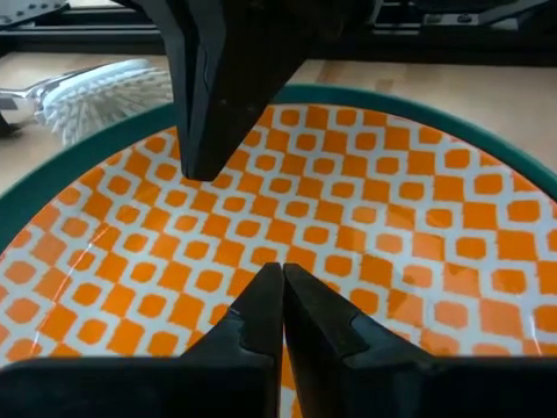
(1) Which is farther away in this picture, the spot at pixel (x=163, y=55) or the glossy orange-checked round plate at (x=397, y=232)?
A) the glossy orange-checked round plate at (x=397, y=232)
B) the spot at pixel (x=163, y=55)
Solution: B) the spot at pixel (x=163, y=55)
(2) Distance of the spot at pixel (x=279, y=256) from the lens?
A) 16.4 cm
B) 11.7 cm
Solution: A) 16.4 cm
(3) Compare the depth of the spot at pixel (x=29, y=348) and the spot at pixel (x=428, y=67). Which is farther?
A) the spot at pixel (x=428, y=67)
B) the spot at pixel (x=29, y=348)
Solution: A) the spot at pixel (x=428, y=67)
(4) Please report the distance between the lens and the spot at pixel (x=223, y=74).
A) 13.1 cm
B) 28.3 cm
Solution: A) 13.1 cm
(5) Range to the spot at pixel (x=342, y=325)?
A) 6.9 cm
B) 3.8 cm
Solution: A) 6.9 cm
